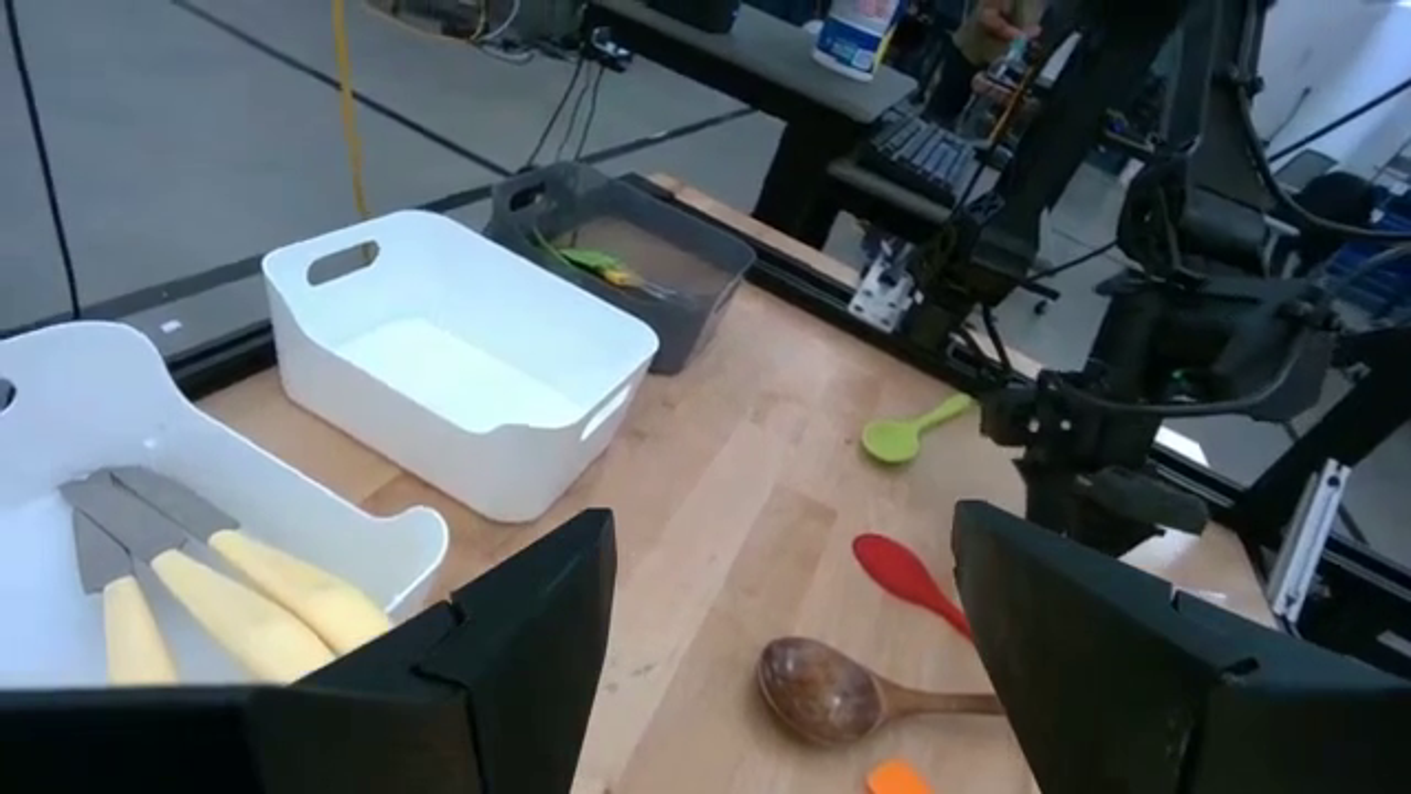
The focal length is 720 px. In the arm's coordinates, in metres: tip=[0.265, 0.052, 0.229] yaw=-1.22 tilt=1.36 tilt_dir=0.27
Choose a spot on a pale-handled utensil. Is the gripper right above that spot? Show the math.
Pale-handled utensil: pixel (331, 605)
Spot straight below the gripper: below the picture
Error right in the picture ≈ -0.089 m
Error up in the picture ≈ 0.075 m
Picture right, in the arm's axes = (cos(yaw), sin(yaw)) = (cos(-1.22), sin(-1.22)) = (0.344, -0.939)
Picture up, in the arm's axes = (-sin(yaw), cos(yaw)) = (0.939, 0.344)
Move = error right × picture right + error up × picture up = -0.089 × (0.344, -0.939) + 0.075 × (0.939, 0.344) = (0.040, 0.109) m
New position = tip + move = (0.265, 0.052) + (0.040, 0.109) = (0.305, 0.161) m
Distance to move = √(0.040² + 0.109²) = 0.116 m
Lined up (within 0.02 m)? 0.116 ≥ 0.02, so no
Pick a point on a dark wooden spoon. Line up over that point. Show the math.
Dark wooden spoon: pixel (834, 702)
Spot straight below the gripper: below the picture
Error right in the picture ≈ 0.129 m
Error up in the picture ≈ 0.132 m
Picture right, in the arm's axes = (cos(yaw), sin(yaw)) = (cos(-1.22), sin(-1.22)) = (0.344, -0.939)
Picture up, in the arm's axes = (-sin(yaw), cos(yaw)) = (0.939, 0.344)
Move = error right × picture right + error up × picture up = 0.129 × (0.344, -0.939) + 0.132 × (0.939, 0.344) = (0.168, -0.076) m
New position = tip + move = (0.265, 0.052) + (0.168, -0.076) = (0.433, -0.024) m
Distance to move = √(0.168² + (-0.076)²) = 0.184 m
Lined up already (within 0.02 m)? 0.184 ≥ 0.02, so no
